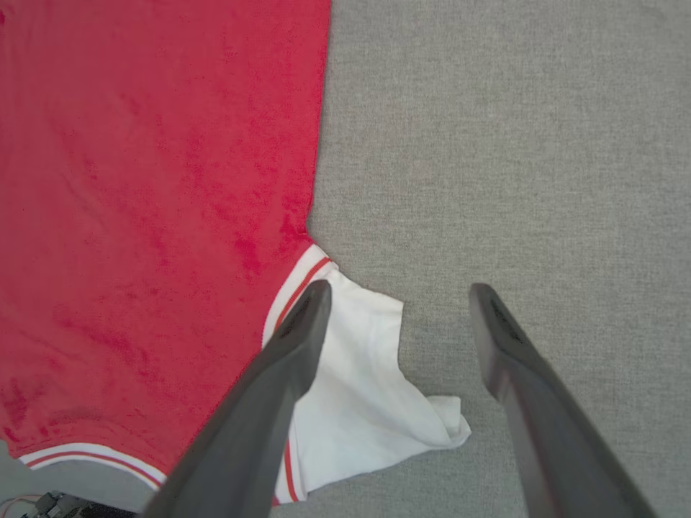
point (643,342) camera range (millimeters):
167
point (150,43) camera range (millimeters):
262
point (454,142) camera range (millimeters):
199
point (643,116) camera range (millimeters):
177
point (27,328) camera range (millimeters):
266
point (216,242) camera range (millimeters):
228
